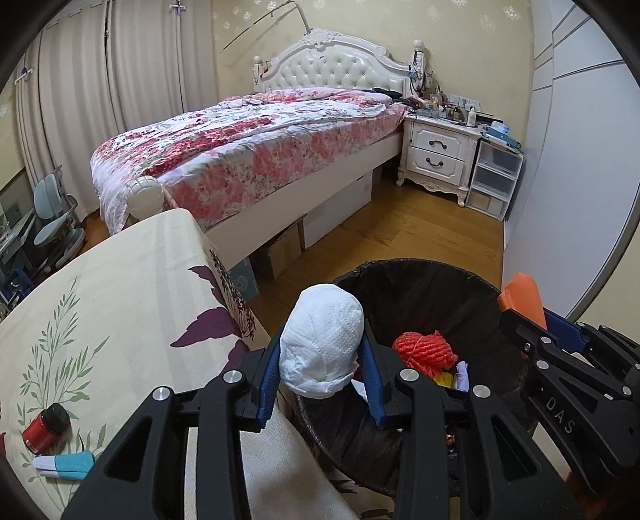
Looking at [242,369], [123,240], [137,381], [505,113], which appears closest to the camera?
[242,369]

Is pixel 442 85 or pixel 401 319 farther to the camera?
pixel 442 85

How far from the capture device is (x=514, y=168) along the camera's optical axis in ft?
3.74

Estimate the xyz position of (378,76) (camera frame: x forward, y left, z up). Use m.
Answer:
(1.518, -0.466, 1.588)

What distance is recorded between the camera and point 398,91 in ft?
4.97

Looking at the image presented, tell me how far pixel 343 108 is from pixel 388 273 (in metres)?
1.09

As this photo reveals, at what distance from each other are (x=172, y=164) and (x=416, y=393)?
2.177 feet

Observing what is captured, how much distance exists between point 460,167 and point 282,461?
1.75 meters

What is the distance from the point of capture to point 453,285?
28.3 centimetres

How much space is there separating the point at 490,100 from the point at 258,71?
2402mm

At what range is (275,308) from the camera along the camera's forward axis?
95.4cm

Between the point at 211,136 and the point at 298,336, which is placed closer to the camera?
the point at 298,336

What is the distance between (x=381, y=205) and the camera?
59.05 inches

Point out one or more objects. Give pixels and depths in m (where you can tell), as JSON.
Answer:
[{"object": "red net ball", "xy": [423, 351]}, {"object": "floral tablecloth", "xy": [120, 287], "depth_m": 0.181}, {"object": "bed", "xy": [248, 147], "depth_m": 0.619}, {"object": "white nightstand", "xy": [437, 154], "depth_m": 1.387}, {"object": "teal-and-white tube", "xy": [64, 466]}, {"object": "black-lined trash bin", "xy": [423, 275], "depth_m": 0.294}]

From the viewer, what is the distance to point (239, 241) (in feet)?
2.48

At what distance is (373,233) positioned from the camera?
1291mm

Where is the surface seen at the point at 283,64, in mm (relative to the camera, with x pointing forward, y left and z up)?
(1864, 391, 2120)

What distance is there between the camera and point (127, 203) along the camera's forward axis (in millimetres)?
389
